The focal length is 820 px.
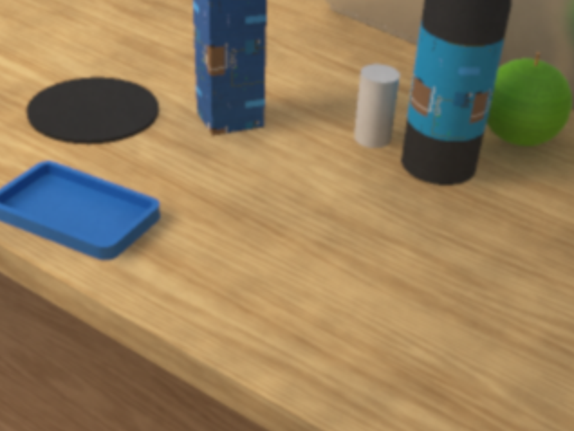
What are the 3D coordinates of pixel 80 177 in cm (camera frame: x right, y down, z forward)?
(-14.3, -2.6, 59.4)

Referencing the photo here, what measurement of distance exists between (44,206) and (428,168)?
0.274m

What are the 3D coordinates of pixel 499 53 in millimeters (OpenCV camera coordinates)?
(148, -114, 569)

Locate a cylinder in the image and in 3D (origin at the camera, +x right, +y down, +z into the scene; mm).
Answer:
[376,105], at (69, -85, 637)

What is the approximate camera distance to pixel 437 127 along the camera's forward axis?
59.4 centimetres

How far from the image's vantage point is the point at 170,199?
0.594 metres

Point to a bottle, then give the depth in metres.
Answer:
[462, 29], 0.547 metres

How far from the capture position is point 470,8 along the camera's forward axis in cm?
53.8

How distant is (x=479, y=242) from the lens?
56.7 centimetres

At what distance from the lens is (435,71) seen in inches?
22.52

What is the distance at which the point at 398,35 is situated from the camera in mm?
825

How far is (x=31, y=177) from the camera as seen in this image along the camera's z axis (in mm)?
595

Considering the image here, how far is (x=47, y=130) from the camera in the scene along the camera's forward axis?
0.651 metres
